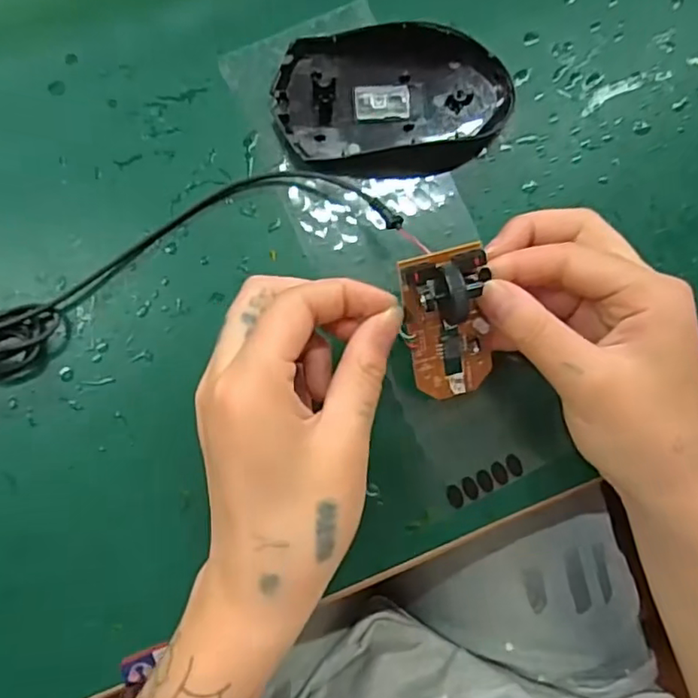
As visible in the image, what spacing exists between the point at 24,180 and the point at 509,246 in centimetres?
22.7

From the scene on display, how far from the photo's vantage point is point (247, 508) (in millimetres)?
207

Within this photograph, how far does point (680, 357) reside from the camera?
234 millimetres

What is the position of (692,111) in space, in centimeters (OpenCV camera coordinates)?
(17.9, -12.4, 31.2)

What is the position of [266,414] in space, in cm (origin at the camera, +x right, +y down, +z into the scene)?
(-2.8, 2.3, 20.7)

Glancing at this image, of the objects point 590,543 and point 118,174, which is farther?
point 590,543

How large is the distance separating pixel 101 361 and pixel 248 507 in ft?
0.39

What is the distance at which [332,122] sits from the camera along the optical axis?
29.4cm

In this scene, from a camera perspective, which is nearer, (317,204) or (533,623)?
(317,204)

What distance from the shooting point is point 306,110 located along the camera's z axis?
11.48 inches

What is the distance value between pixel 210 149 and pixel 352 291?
11.6 cm

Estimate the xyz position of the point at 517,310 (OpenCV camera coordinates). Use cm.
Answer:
(6.8, -1.6, 24.1)

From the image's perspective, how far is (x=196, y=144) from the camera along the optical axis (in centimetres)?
29.0

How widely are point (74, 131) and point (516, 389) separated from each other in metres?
0.25

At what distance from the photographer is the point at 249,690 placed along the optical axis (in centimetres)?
21.9

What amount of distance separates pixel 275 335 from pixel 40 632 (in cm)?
17.7

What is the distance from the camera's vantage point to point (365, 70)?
0.963 feet

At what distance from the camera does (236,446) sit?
0.20 meters

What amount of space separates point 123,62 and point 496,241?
0.20 m

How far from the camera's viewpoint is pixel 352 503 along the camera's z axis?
21.9cm

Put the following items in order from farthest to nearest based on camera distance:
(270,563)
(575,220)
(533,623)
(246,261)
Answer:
1. (533,623)
2. (246,261)
3. (575,220)
4. (270,563)

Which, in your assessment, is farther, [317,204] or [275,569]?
[317,204]

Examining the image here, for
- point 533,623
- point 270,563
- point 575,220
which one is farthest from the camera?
point 533,623
